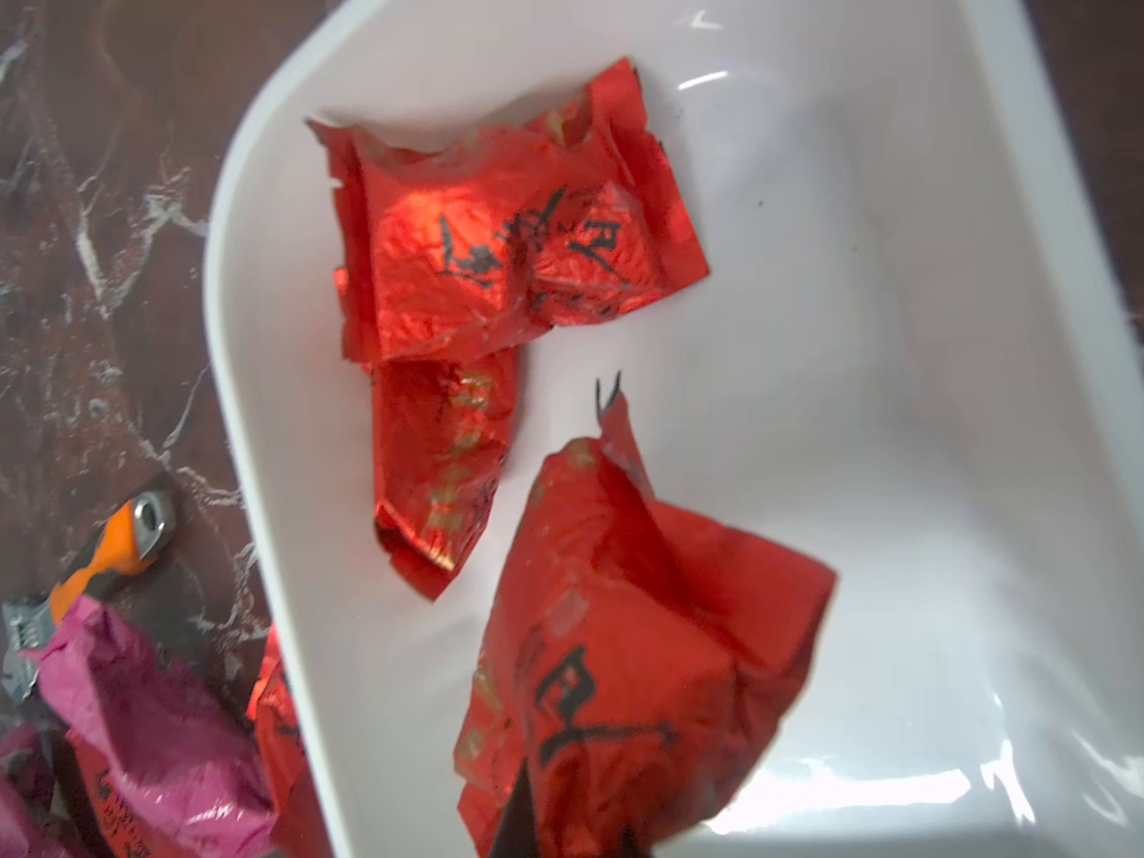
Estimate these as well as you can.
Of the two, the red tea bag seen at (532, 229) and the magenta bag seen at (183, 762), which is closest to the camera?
the red tea bag
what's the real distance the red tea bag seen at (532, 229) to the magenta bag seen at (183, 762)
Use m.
0.234 metres
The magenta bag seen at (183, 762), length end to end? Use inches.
4.7 inches
